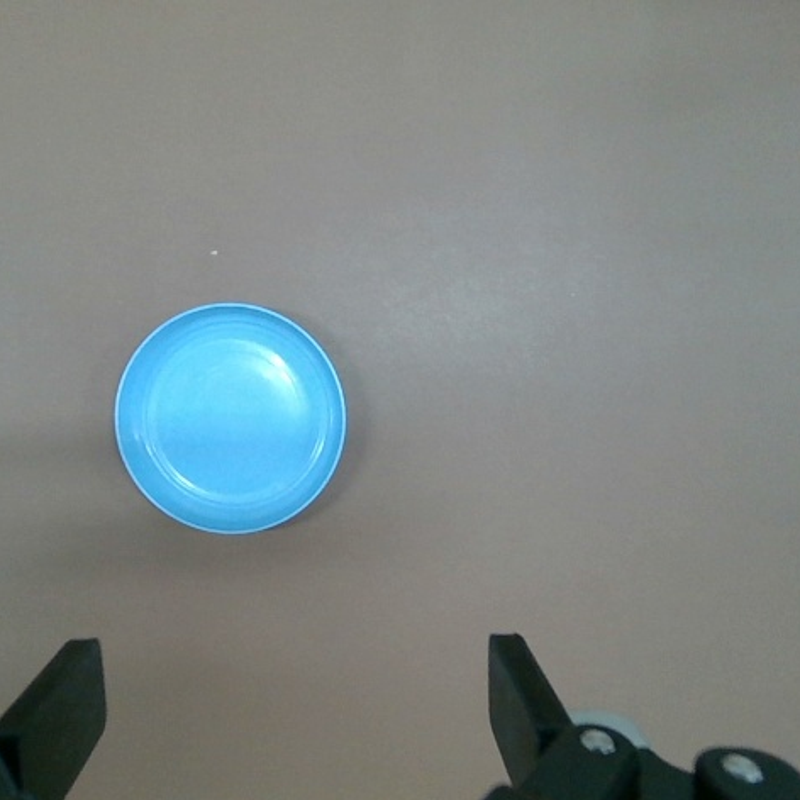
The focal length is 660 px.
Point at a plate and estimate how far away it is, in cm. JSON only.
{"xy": [231, 411], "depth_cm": 57.1}
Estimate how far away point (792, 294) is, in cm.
56.4
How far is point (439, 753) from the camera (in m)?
0.60
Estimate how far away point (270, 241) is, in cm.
56.8
